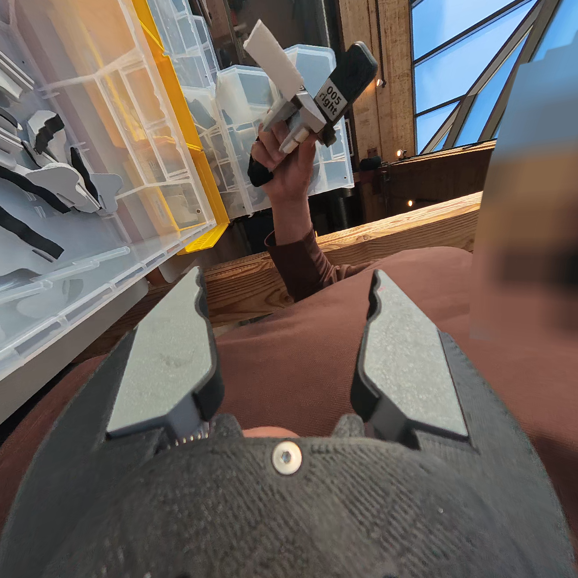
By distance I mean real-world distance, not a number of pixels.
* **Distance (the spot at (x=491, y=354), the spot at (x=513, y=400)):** 39 millimetres
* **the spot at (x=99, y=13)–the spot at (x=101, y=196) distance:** 240 millimetres
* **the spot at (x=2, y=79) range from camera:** 287 millimetres
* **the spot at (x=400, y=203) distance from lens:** 4390 millimetres
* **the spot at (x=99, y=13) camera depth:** 334 millimetres
